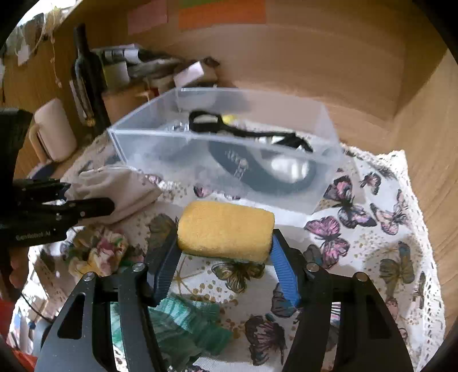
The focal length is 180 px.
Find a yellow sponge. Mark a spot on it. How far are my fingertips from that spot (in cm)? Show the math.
Where the fingertips would meet: pixel (225, 238), depth ≈ 12.9 cm
Yellow sponge: pixel (212, 229), depth ≈ 10.4 cm
Forward = object depth - fingertip depth = 10.4 - 12.9 = -2.5 cm
Right of the fingertips ≈ -0.8 cm
Down from the fingertips ≈ -1.3 cm
Total distance = √(forward² + right² + down²) = √((-2.5)² + (-0.8)² + (-1.3)²) = 2.9 cm
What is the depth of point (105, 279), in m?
0.064
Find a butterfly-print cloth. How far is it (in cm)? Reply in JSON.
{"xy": [261, 320], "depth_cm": 10.2}
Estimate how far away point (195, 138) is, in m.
0.148
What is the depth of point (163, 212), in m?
0.180
